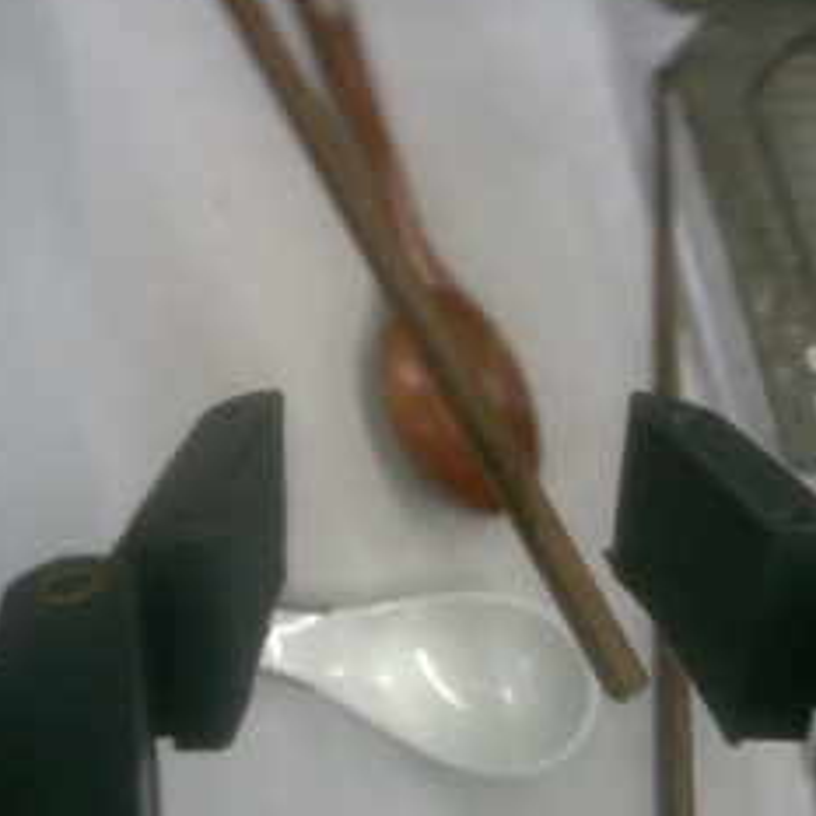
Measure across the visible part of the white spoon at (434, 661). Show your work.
Real size ≈ 3.6 cm
Opposite edges: (411, 744), (453, 596)
Size in pixels = √((453 − 411)² + (744 − 596)²) = 154 px
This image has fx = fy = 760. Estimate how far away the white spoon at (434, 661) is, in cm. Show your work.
Distance from the camera = focal length × real size / size in pixels = 760 × 3.6 / 154 = 17.8 cm
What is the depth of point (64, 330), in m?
0.19
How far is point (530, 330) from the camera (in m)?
0.23
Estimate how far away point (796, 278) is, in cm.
22.2
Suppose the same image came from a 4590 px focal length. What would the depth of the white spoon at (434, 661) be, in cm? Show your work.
Distance from the camera = focal length × real size / size in pixels = 4590 × 3.6 / 154 = 107.3 cm
